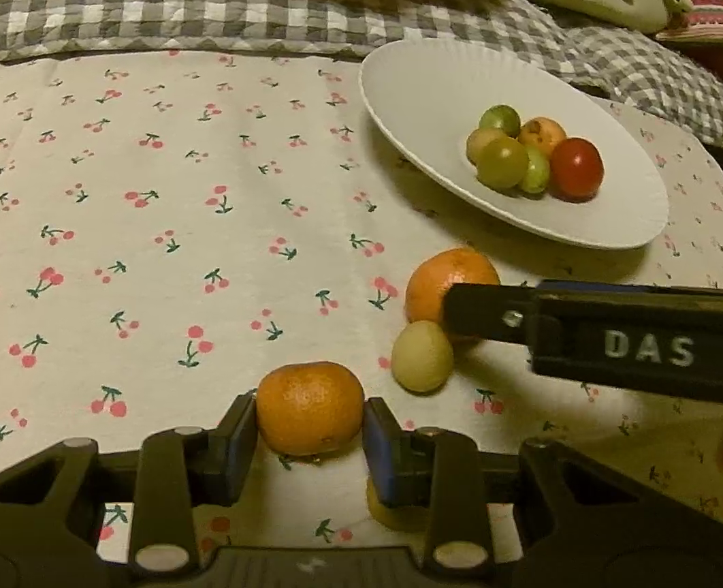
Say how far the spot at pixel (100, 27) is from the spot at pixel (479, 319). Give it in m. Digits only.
0.320
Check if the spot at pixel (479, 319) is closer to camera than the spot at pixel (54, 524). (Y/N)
N
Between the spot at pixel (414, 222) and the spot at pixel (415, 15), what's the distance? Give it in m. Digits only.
0.218
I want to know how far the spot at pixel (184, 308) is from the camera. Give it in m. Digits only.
0.197
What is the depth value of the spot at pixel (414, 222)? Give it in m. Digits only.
0.259
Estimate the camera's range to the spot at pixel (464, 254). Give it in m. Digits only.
0.204
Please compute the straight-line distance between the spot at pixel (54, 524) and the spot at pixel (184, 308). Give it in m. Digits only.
0.144
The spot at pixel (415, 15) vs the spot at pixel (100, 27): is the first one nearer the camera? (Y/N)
N
